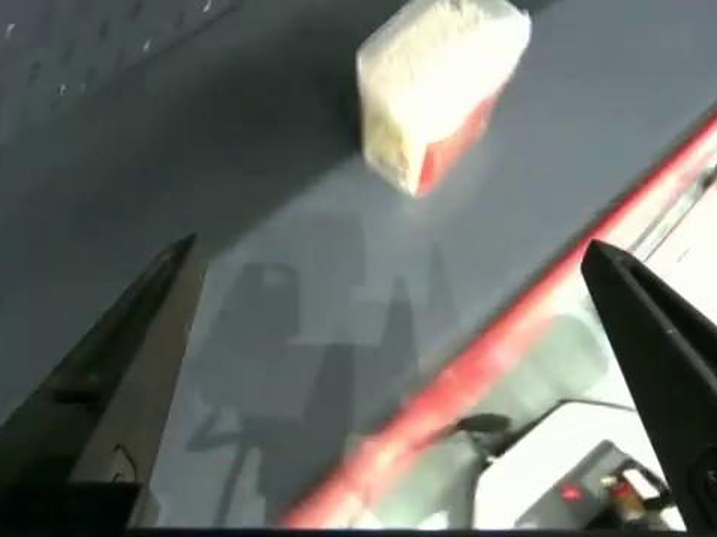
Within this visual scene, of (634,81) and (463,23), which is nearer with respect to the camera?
(463,23)

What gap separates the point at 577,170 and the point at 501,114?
6.2 cm

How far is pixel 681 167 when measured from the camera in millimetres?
312

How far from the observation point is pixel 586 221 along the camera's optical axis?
296 millimetres

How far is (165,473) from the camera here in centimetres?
25.7

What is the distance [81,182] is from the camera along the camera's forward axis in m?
0.319

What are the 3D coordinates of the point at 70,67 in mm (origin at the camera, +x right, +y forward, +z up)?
(-178, 305, 124)

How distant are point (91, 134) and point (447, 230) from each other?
0.245 m

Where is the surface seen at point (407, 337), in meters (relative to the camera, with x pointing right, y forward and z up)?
(0.027, 0.278, -0.039)

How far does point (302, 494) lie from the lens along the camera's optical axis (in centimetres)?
25.3

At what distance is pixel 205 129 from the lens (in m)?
0.331

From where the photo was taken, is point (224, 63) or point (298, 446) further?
point (224, 63)

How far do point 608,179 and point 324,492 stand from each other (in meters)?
0.248

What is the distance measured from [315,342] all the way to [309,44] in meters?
0.217

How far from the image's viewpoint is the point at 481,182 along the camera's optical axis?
309 mm

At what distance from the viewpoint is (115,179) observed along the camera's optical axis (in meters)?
0.320

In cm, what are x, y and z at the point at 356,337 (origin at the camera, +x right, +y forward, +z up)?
(-0.1, 27.9, -4.0)

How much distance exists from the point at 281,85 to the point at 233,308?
160 mm

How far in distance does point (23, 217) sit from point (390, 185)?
0.234 m

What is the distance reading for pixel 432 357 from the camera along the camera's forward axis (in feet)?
0.898
